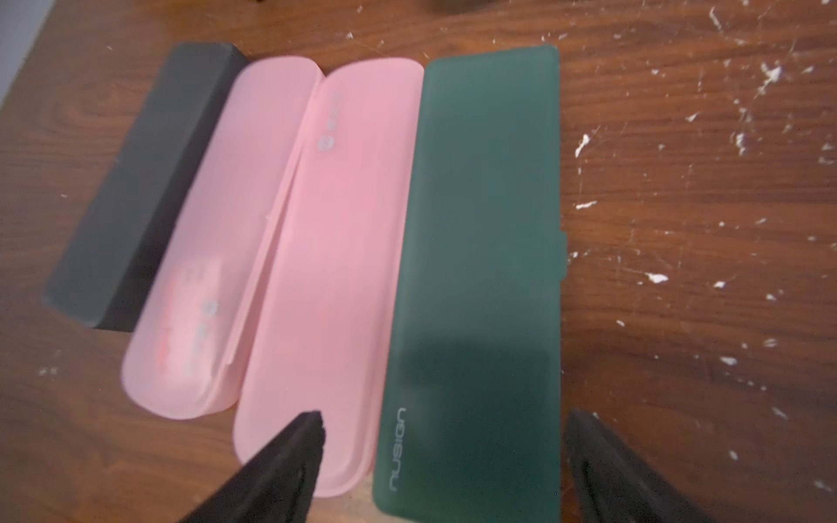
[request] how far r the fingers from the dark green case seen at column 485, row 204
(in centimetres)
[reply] Approximately 9.2 cm.
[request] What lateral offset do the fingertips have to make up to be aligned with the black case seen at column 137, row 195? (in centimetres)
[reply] Left: 20.6 cm.
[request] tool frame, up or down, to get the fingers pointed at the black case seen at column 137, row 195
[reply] Up.
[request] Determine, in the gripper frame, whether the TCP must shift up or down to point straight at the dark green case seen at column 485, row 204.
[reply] Up.
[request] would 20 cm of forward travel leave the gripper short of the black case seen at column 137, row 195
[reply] No.
